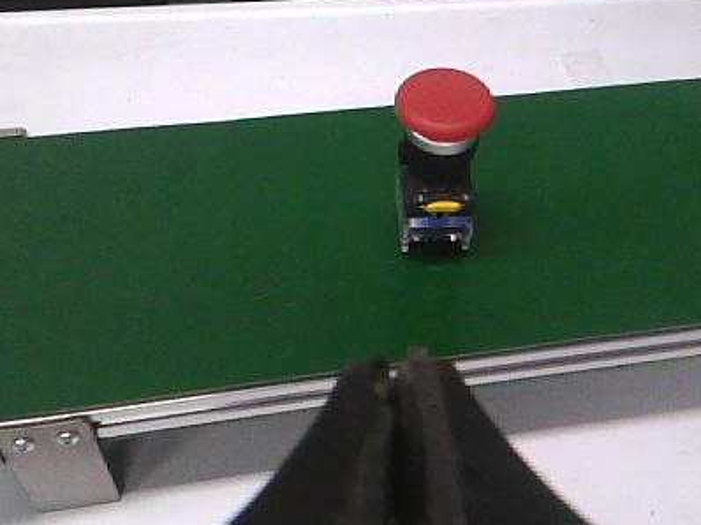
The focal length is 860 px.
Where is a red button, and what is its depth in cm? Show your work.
Pixel: (442, 104)
Opposite edges: (395, 105), (495, 105)
Apparent size = 495 - 395 = 100 px
Physical size ~ 3.7 cm
Distance = focal length * physical size / apparent size = 860 * 3.7 / 100 = 31.8 cm
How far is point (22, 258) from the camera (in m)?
0.36
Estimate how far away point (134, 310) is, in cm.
34.0
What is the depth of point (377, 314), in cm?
34.3
